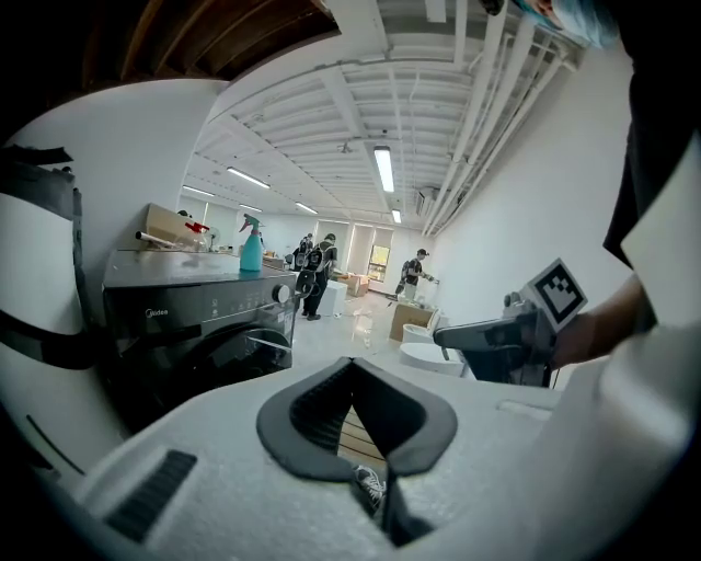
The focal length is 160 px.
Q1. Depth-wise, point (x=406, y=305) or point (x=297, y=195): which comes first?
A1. point (x=406, y=305)

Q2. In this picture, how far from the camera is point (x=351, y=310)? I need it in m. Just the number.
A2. 3.74

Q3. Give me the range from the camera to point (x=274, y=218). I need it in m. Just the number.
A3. 4.96

